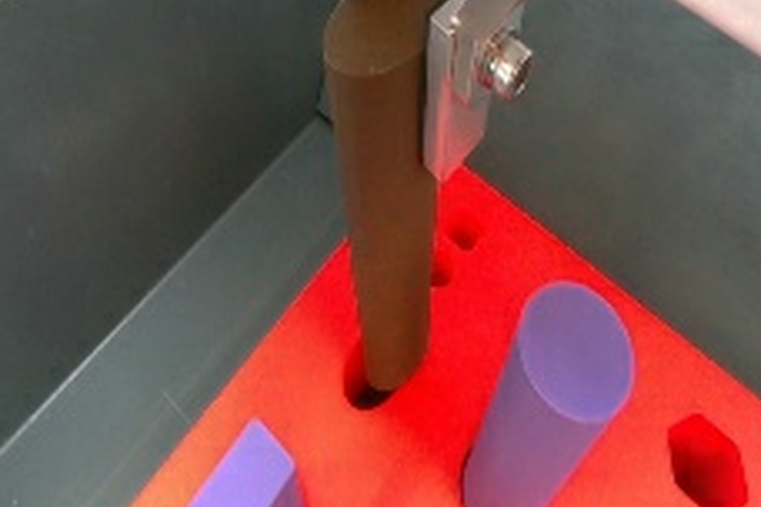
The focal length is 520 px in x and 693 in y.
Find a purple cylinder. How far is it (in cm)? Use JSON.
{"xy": [569, 375], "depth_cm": 14.2}
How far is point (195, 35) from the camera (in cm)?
30.1
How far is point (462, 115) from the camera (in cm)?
12.5
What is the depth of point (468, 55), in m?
0.11
